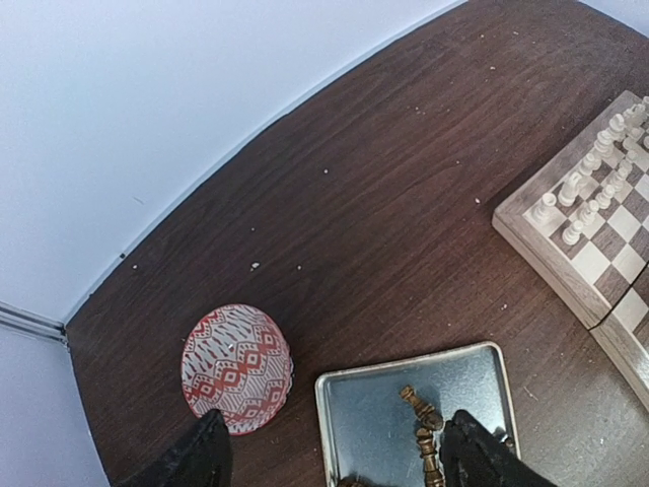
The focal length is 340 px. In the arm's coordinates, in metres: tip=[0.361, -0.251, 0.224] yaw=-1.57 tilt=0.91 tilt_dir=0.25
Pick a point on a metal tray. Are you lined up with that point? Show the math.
Metal tray: pixel (368, 425)
Going straight down, the gripper lands at: (407, 414)
Error right in the picture ≈ -0.035 m
Error up in the picture ≈ -0.010 m
Picture right, in the arm's axes = (cos(yaw), sin(yaw)) = (cos(-1.57), sin(-1.57)) = (0.001, -1.000)
Picture up, in the arm's axes = (-sin(yaw), cos(yaw)) = (1.000, 0.001)
Move = error right × picture right + error up × picture up = -0.035 × (0.001, -1.000) + (-0.010) × (1.000, 0.001) = (-0.010, 0.035) m
Target = tip + move = (0.361, -0.251) + (-0.010, 0.035) = (0.351, -0.216) m
Length of the move = √((-0.010)² + 0.035²) = 0.036 m
Lined up (within 0.02 m)? 0.036 ≥ 0.02, so no
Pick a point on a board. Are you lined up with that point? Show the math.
Board: pixel (598, 274)
Going straight down, the gripper lands at: (407, 414)
Error right in the picture ≈ 0.186 m
Error up in the picture ≈ 0.097 m
Picture right, in the arm's axes = (cos(yaw), sin(yaw)) = (cos(-1.57), sin(-1.57)) = (0.001, -1.000)
Picture up, in the arm's axes = (-sin(yaw), cos(yaw)) = (1.000, 0.001)
Move = error right × picture right + error up × picture up = 0.186 × (0.001, -1.000) + 0.097 × (1.000, 0.001) = (0.097, -0.186) m
Target = tip + move = (0.361, -0.251) + (0.097, -0.186) = (0.458, -0.437) m
Length of the move = √(0.097² + (-0.186)²) = 0.210 m
Lined up (within 0.02 m)? 0.210 ≥ 0.02, so no
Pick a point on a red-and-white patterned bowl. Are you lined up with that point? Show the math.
Red-and-white patterned bowl: pixel (237, 365)
Going straight down, the gripper lands at: (407, 414)
Error right in the picture ≈ -0.167 m
Error up in the picture ≈ 0.045 m
Picture right, in the arm's axes = (cos(yaw), sin(yaw)) = (cos(-1.57), sin(-1.57)) = (0.001, -1.000)
Picture up, in the arm's axes = (-sin(yaw), cos(yaw)) = (1.000, 0.001)
Move = error right × picture right + error up × picture up = -0.167 × (0.001, -1.000) + 0.045 × (1.000, 0.001) = (0.045, 0.167) m
Target = tip + move = (0.361, -0.251) + (0.045, 0.167) = (0.406, -0.084) m
Length of the move = √(0.045² + 0.167²) = 0.173 m
Lined up (within 0.02 m)? 0.173 ≥ 0.02, so no
